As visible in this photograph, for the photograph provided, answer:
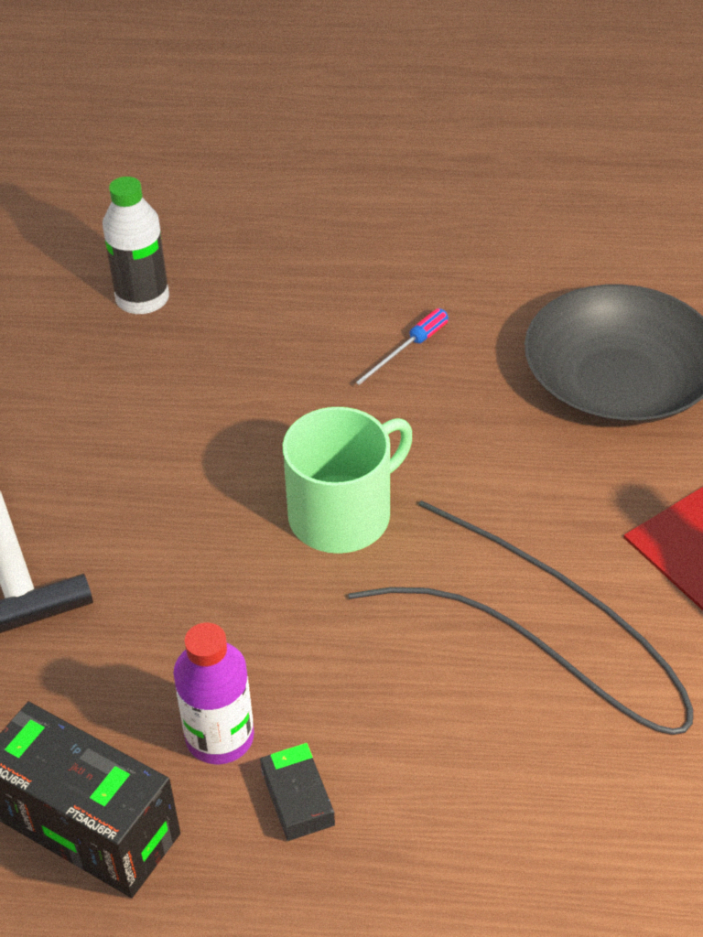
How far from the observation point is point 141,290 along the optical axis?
5.035ft

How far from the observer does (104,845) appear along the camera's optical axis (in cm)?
108.6

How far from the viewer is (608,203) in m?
1.661

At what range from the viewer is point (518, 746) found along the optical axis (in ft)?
3.977

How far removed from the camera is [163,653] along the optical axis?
127.8cm

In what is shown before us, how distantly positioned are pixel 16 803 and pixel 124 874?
96mm

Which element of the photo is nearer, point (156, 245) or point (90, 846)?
point (90, 846)

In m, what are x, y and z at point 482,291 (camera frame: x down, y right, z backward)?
(-0.179, 0.133, -1.570)

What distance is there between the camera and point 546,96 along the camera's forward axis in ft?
5.888

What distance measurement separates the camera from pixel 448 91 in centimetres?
180.4

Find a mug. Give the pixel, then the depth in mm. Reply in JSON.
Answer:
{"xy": [340, 458], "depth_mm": 1385}

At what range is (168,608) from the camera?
1.308m

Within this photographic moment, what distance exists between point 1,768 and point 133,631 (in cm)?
20.8

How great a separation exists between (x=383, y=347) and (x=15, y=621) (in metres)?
0.459

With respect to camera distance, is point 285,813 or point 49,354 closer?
point 285,813

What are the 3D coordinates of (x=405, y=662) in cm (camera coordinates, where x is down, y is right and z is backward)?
(15.8, 4.4, -126.8)

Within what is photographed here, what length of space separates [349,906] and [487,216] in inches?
31.47

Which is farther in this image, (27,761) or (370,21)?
(370,21)
